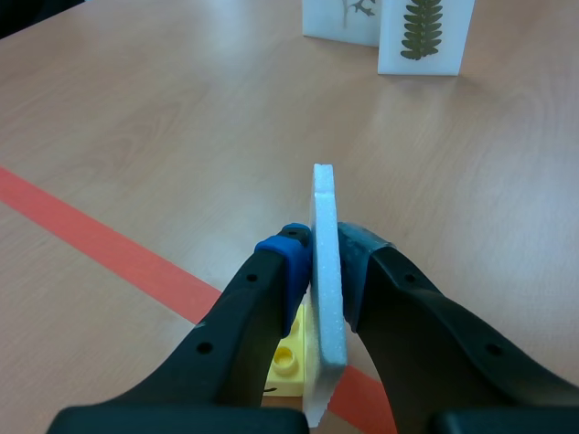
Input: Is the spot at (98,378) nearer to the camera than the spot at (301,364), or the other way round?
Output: That's the spot at (301,364).
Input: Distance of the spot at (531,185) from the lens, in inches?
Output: Roughly 8.0 inches from the viewpoint.
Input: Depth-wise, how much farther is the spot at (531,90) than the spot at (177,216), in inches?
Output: It's 2.1 inches farther away.
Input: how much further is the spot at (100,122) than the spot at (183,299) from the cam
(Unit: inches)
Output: Depth difference is 4.2 inches.
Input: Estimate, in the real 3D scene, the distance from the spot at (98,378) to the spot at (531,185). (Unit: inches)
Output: Just about 9.6 inches.
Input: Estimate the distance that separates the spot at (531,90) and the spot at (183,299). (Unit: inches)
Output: roughly 11.0 inches
